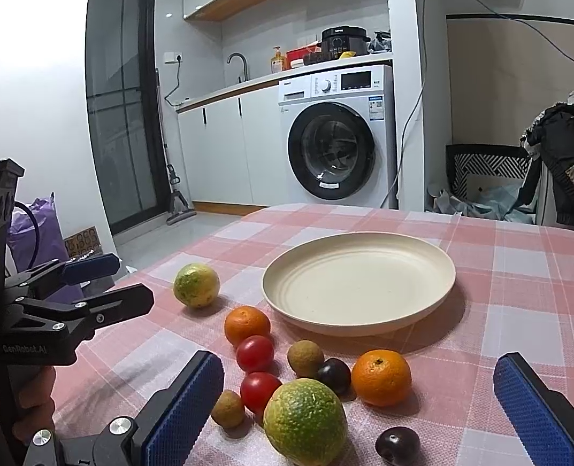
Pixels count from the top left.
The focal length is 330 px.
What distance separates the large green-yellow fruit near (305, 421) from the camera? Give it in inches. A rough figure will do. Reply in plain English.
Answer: The distance from the camera to the large green-yellow fruit near (305, 421) is 6in.
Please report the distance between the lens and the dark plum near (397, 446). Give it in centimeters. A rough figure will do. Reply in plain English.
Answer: In camera coordinates, the dark plum near (397, 446) has a depth of 14cm.
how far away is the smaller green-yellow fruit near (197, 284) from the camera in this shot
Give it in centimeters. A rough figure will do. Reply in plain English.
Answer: Measured from the camera, the smaller green-yellow fruit near (197, 284) is 34cm away.
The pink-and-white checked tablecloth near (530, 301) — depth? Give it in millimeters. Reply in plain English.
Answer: The pink-and-white checked tablecloth near (530, 301) is at a depth of 257mm.
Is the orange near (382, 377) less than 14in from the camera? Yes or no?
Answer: Yes
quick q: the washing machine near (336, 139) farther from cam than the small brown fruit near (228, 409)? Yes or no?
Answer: Yes
